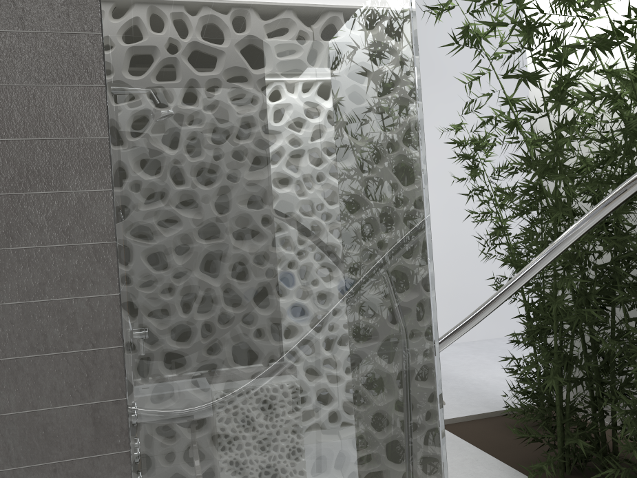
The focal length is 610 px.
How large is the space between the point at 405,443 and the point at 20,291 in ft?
3.68

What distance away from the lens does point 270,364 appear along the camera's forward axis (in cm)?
166

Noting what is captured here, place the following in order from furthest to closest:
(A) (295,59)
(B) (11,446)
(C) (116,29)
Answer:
(A) (295,59)
(C) (116,29)
(B) (11,446)

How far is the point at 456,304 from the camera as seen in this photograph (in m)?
9.54

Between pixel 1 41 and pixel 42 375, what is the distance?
82 cm

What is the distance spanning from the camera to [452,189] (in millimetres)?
9577

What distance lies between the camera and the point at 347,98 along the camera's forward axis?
174cm

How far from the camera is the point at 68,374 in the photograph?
4.97 feet

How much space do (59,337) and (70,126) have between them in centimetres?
53

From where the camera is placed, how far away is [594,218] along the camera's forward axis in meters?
2.31

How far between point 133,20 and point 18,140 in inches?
16.6

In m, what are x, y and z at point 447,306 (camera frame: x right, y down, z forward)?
(2.00, 1.04, 9.49)

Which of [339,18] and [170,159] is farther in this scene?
[339,18]

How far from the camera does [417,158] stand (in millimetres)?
1800

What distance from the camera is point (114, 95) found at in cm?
156

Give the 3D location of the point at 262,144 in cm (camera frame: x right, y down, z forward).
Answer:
(-15, -26, 167)

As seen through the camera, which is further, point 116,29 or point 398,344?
point 398,344

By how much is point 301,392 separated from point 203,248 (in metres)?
0.48

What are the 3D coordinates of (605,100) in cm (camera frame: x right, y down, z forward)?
(182, -88, 389)

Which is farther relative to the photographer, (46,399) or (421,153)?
(421,153)

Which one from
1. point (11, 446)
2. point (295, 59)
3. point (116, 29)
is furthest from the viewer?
point (295, 59)

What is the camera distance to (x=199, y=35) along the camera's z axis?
163 cm

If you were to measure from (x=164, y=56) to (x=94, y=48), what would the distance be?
17cm
